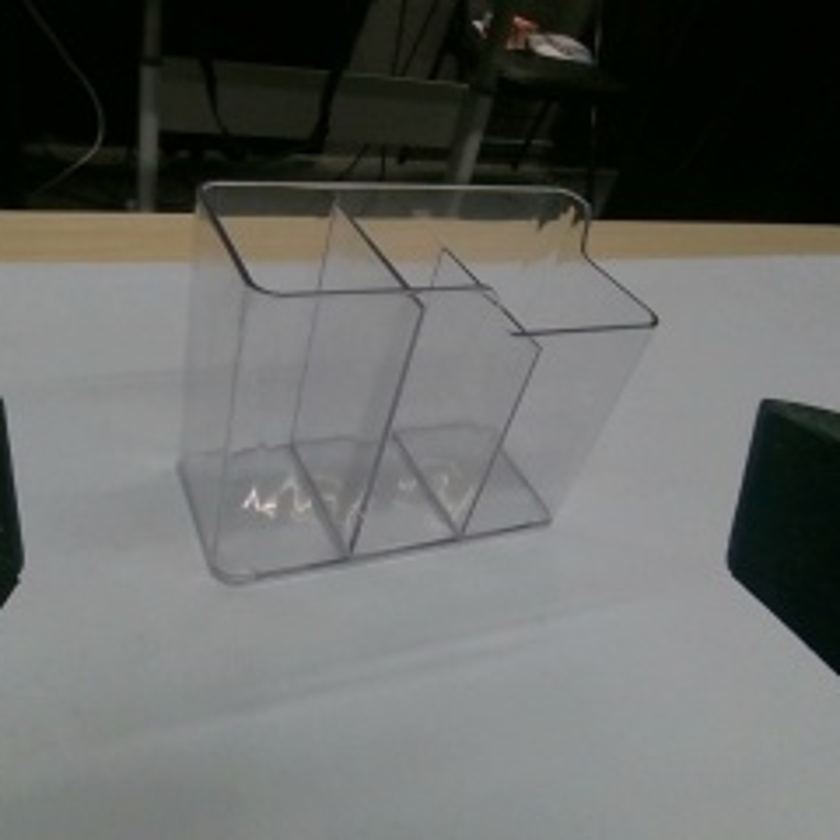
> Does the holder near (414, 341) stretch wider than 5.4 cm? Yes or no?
yes
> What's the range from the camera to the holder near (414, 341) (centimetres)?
~18.8 cm
